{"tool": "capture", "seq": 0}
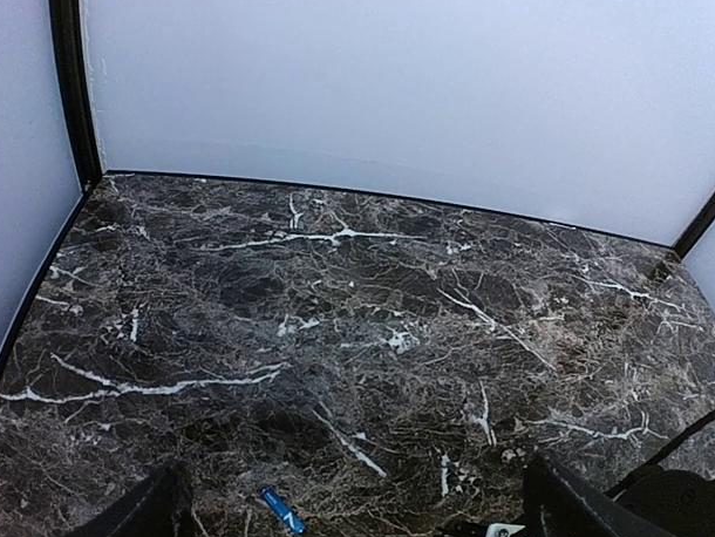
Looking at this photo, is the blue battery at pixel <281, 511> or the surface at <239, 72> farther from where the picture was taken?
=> The surface at <239, 72>.
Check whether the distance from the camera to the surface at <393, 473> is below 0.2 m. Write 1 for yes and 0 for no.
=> 0
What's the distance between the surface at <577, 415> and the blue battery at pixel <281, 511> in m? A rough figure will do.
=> 0.32 m.
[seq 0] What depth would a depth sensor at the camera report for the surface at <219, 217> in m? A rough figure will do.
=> 0.48 m.
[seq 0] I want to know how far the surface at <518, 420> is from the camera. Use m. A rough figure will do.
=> 0.36 m.
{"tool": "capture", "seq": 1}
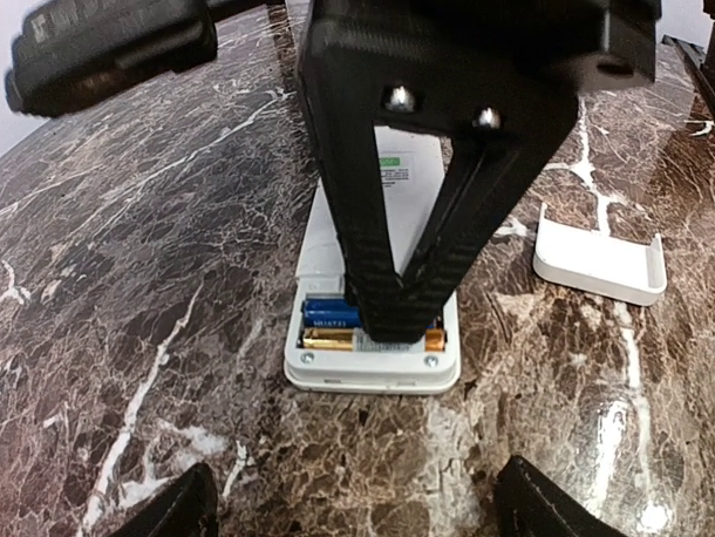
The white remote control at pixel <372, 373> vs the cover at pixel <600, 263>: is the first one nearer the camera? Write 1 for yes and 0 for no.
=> 1
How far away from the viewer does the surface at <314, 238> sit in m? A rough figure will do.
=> 0.15 m.
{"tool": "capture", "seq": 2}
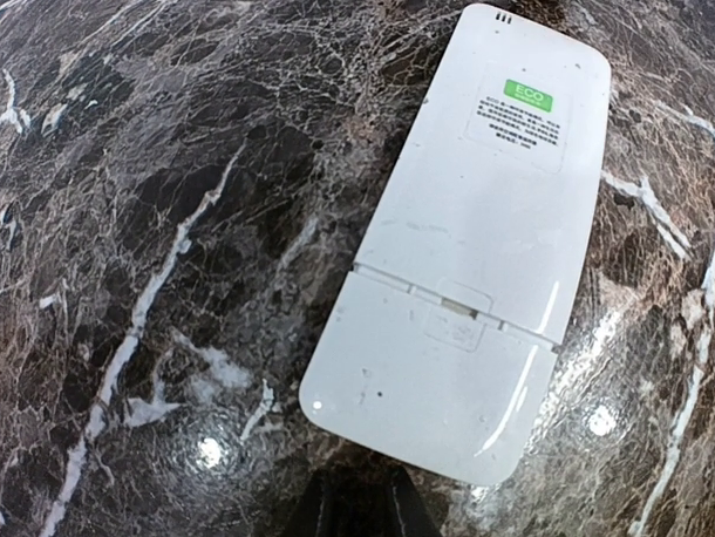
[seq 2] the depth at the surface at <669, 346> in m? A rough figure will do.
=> 0.10 m.
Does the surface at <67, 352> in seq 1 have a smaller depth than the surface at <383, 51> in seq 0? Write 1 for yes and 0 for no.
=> 1
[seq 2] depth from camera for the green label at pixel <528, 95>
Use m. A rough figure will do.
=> 0.10 m.
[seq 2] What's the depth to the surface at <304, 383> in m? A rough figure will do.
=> 0.09 m.
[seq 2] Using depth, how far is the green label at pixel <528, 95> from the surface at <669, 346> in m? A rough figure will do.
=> 0.09 m.
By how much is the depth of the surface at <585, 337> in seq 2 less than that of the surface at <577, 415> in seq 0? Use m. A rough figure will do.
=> 0.28 m.
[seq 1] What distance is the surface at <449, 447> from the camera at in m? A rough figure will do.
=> 0.11 m.
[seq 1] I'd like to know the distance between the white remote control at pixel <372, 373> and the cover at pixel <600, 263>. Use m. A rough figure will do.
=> 0.10 m.
